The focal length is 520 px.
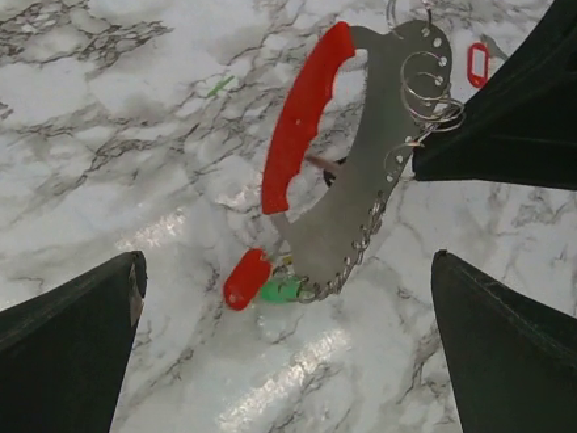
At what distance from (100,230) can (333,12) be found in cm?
27.0

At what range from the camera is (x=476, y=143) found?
0.723 ft

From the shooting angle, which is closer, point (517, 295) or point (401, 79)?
point (517, 295)

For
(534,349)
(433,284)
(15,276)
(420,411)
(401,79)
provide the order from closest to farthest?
(534,349) → (433,284) → (401,79) → (15,276) → (420,411)

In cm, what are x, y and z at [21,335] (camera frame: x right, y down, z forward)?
(-4.5, 2.0, 8.9)

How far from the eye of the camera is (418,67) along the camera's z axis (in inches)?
8.67

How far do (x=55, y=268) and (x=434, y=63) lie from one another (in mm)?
233

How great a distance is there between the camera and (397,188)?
421mm

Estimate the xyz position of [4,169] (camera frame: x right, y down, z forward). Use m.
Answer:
(-0.164, -0.027, 0.300)

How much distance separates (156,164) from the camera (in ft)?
1.113

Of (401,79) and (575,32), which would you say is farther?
(401,79)

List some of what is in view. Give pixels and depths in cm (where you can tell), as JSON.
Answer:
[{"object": "red tag", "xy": [248, 278], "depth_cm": 33.1}, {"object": "red curved grip", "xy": [302, 120]}, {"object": "silvery plate", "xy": [369, 186], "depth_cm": 24.5}, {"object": "green tag", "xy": [281, 291], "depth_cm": 32.2}]

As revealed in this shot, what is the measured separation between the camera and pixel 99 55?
340mm

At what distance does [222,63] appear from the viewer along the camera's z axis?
0.378 m

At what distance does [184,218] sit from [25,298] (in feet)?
0.334

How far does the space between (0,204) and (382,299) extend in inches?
10.30

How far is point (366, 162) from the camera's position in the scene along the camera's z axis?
24.4 centimetres

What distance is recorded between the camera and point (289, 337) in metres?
0.350
